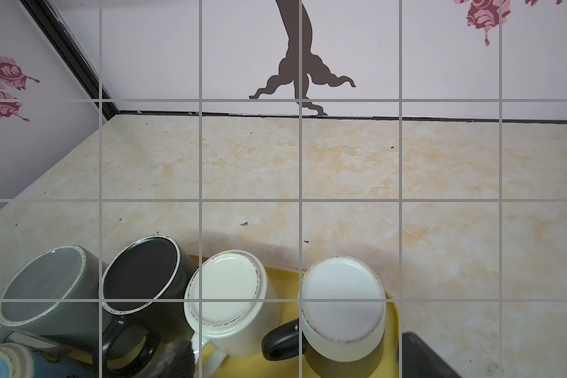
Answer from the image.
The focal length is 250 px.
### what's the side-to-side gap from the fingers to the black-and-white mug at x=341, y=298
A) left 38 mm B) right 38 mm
B

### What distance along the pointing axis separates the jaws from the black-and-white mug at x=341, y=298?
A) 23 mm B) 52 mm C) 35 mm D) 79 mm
D

